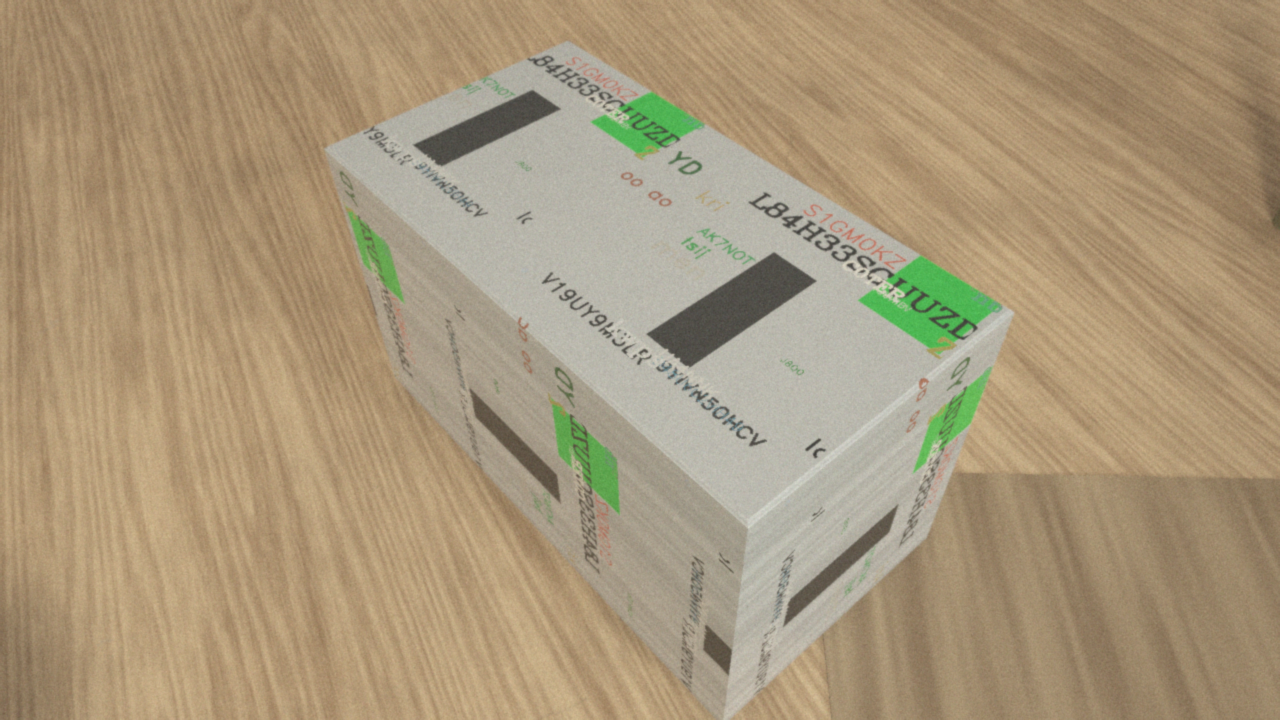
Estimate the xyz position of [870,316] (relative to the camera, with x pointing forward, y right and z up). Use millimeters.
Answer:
(164, 40, 8)

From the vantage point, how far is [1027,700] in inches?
7.66

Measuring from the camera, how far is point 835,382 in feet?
0.506

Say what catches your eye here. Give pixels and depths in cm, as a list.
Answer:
- box (667, 355): 15.9 cm

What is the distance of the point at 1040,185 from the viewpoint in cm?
31.1

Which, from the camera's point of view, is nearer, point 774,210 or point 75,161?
point 774,210

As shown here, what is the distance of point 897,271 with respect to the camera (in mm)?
172

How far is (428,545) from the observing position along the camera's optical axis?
0.222m

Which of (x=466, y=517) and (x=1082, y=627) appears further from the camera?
(x=466, y=517)

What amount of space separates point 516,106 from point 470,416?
0.071m

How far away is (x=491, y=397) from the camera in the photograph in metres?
0.199

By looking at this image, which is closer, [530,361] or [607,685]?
[530,361]

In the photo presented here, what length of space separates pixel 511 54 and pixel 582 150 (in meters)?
0.192

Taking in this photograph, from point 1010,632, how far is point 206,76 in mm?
338

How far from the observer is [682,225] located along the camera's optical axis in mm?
182

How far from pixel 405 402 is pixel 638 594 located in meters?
0.095

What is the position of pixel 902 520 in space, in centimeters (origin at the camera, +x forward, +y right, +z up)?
(19.5, 5.4, -3.3)

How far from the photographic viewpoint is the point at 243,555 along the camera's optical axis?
0.221 m
